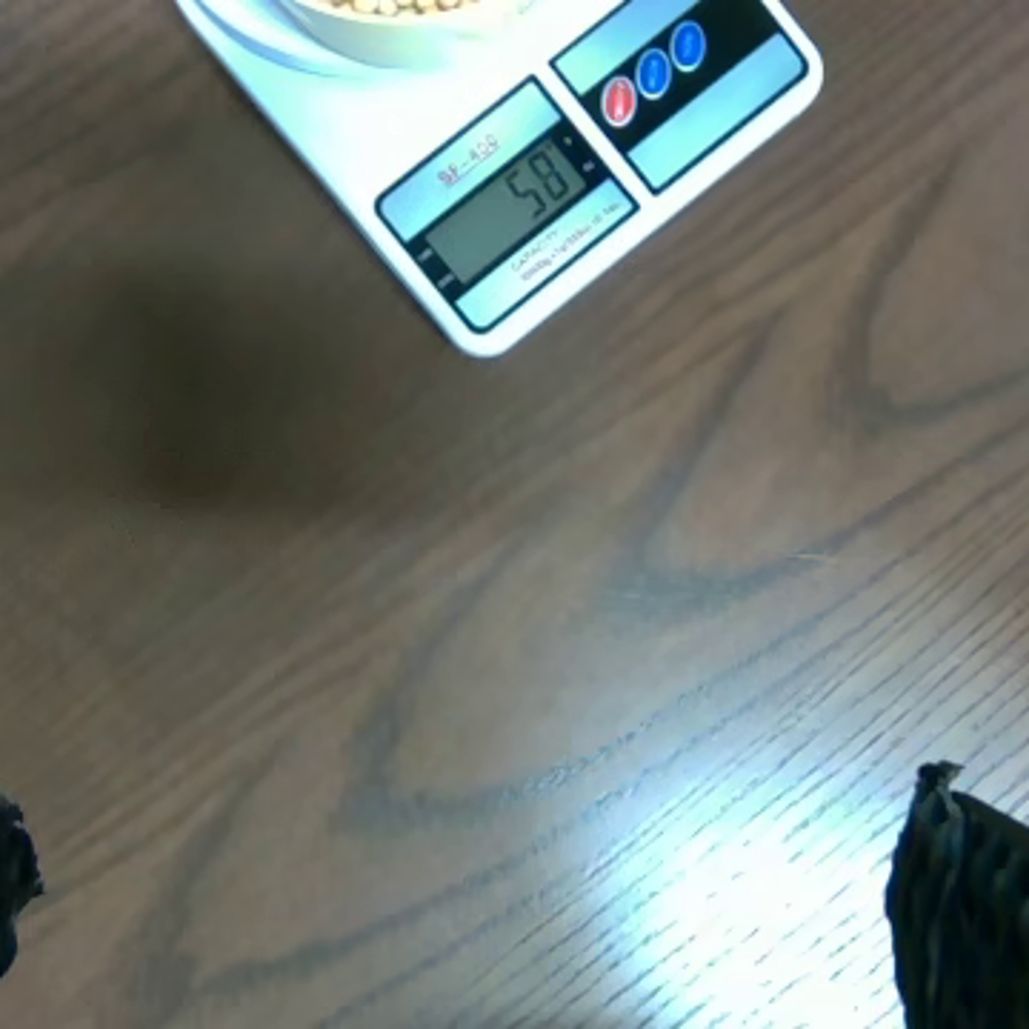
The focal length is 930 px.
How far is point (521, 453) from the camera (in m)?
0.309
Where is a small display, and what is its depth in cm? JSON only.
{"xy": [535, 187], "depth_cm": 29.8}
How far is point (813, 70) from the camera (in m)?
0.300
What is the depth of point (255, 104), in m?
0.324
